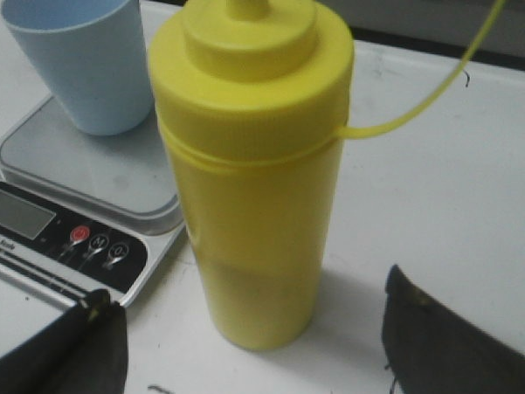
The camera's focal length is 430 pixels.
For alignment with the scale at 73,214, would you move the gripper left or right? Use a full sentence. To reach the scale at 73,214, the hand has to go left.
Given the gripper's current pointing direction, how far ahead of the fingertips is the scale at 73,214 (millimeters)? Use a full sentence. The along-axis distance from the fingertips to the scale at 73,214 works out to 153 millimeters.
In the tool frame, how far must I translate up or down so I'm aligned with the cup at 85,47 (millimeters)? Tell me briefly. Move 66 millimeters up.
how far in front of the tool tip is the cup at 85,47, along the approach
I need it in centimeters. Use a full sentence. In the gripper's forward direction, the gap from the tips to the cup at 85,47 measures 14.4 centimeters.
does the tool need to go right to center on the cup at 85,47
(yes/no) no
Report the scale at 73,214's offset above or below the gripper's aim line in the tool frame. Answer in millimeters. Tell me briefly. You'd move 34 millimeters down.
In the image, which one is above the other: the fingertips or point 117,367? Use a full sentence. The fingertips appear above point 117,367 in the image.
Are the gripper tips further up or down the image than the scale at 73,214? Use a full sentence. In the image, the gripper tips appear further down.
